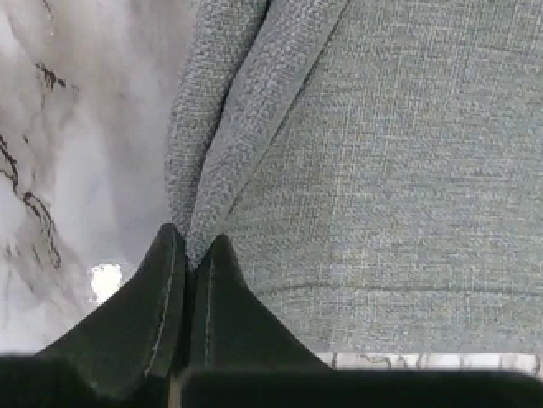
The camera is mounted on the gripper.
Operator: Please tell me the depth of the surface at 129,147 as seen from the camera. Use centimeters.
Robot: 15.6 centimeters
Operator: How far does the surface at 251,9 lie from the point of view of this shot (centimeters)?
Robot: 13.9 centimeters
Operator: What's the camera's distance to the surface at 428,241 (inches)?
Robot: 7.0 inches
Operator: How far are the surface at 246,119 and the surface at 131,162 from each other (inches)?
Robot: 1.3 inches
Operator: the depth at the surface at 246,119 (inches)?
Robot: 5.7 inches
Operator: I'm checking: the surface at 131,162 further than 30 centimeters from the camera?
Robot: no
